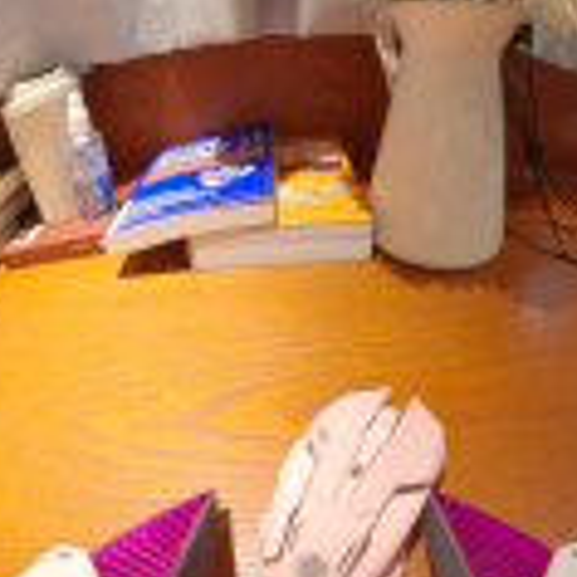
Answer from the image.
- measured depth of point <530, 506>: 174 mm
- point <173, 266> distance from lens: 368 mm
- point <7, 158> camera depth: 480 mm
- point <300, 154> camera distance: 448 mm
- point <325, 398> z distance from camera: 245 mm
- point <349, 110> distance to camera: 480 mm
